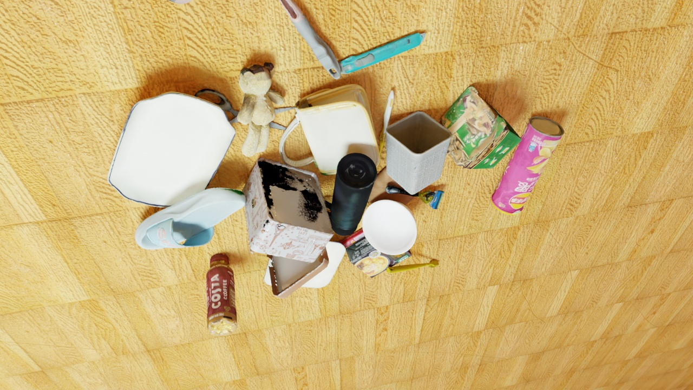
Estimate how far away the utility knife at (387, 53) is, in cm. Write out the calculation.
Edges: (341, 68), (424, 36)
Actual size across the line of sight ≈ 14.4 cm
Size in pixels = √((424 - 341)² + (68 - 36)²) = 89 px
Focal length ≈ 500 px
Distance = focal length · actual size / size in pixels = 500 · 14.4 / 89 = 80.9 cm
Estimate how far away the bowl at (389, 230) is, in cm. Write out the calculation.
Edges: (362, 227), (416, 227)
Actual size across the line of sight ≈ 11.3 cm
Size in pixels = 416 - 362 = 54 px
Distance = focal length · actual size / size in pixels = 500 · 11.3 / 54 = 104.6 cm
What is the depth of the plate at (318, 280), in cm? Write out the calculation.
Edges: (264, 282), (345, 249)
Actual size across the line of sight ≈ 19.7 cm
Size in pixels = √((345 - 264)² + (282 - 249)²) = 87 px
Distance = focal length · actual size / size in pixels = 500 · 19.7 / 87 = 113.2 cm
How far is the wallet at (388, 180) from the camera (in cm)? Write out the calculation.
Edges: (368, 198), (415, 198)
Actual size across the line of sight ≈ 9.6 cm
Size in pixels = 415 - 368 = 47 px
Distance = focal length · actual size / size in pixels = 500 · 9.6 / 47 = 102.1 cm
